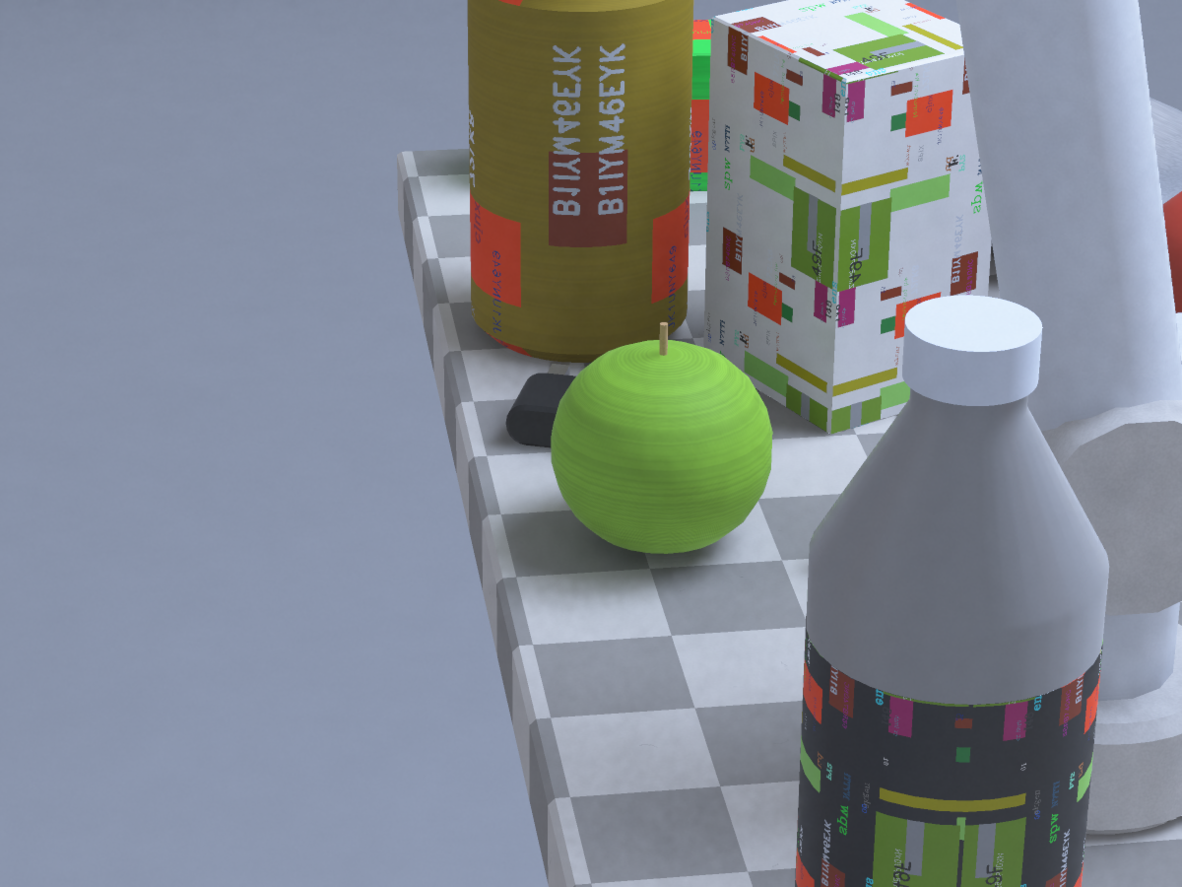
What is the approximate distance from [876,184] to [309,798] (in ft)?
3.959

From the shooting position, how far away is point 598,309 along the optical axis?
111.3cm

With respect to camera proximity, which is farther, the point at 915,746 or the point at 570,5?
the point at 570,5

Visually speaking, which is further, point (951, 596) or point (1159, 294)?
point (1159, 294)

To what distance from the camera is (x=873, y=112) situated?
1032mm

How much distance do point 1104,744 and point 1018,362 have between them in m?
0.188

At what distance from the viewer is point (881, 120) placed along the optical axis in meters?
1.035

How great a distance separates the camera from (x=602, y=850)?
85.4 cm

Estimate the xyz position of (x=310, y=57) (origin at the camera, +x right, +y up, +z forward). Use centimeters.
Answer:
(-30.7, 42.3, 349.6)

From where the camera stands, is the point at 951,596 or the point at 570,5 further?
the point at 570,5

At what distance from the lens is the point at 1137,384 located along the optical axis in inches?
32.12

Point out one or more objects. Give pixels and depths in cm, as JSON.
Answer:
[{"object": "bottle", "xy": [952, 633], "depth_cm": 69.6}]

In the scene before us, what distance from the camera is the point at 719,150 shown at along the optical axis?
1.091 metres

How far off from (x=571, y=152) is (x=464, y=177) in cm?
20.3

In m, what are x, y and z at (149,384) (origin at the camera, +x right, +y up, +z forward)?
(-0.381, 0.051, 2.752)

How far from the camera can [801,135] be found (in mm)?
1048

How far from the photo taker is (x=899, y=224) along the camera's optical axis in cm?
105.7

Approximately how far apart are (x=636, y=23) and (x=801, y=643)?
237 mm
